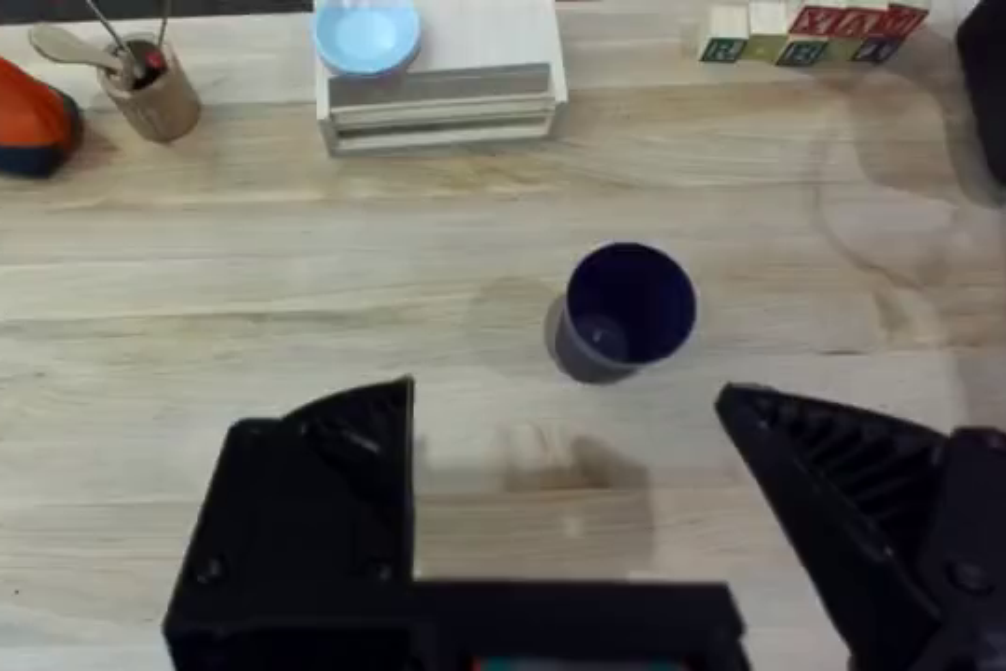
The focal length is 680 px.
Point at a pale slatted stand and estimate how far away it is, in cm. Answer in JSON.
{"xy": [481, 86], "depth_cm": 51.4}
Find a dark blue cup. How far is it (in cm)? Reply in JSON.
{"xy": [626, 317], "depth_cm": 48.3}
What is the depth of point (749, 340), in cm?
49.6
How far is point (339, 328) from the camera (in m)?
0.507
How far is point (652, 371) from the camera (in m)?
0.492
